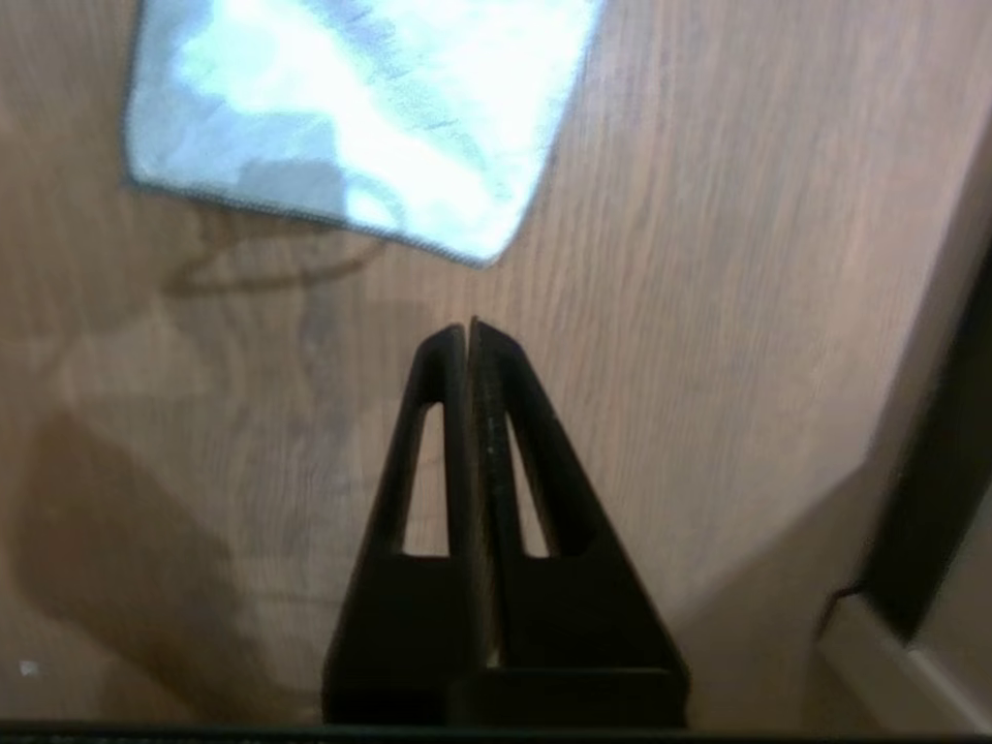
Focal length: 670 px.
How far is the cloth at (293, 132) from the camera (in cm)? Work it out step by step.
Physical size ≈ 19.2 cm
Opposite edges: (126, 132), (555, 132)
Apparent size = 555 - 126 = 429 px
Distance = focal length * physical size / apparent size = 670 * 19.2 / 429 = 30.0 cm
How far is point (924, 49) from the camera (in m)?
0.335
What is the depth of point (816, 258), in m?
0.373
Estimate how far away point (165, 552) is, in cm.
40.2
